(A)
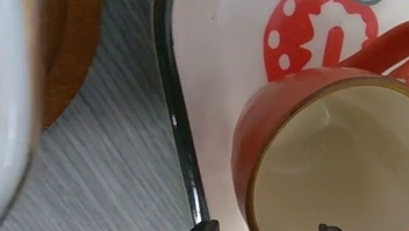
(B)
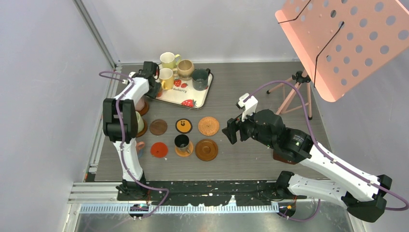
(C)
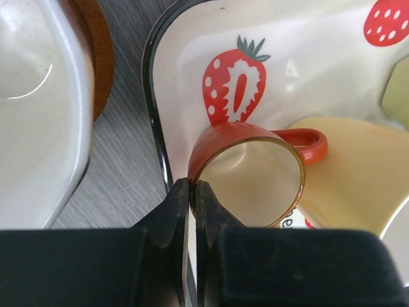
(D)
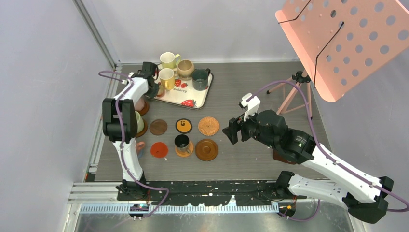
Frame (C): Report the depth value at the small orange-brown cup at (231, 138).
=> Around 14.0 centimetres.
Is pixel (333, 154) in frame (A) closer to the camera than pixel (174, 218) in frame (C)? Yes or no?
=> No.
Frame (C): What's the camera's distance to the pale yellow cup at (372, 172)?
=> Around 13.3 centimetres.
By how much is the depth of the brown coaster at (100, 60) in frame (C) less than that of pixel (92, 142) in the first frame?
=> 3.8 centimetres.
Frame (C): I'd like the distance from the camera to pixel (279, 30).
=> Around 17.9 centimetres.
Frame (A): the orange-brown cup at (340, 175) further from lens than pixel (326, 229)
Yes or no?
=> Yes.
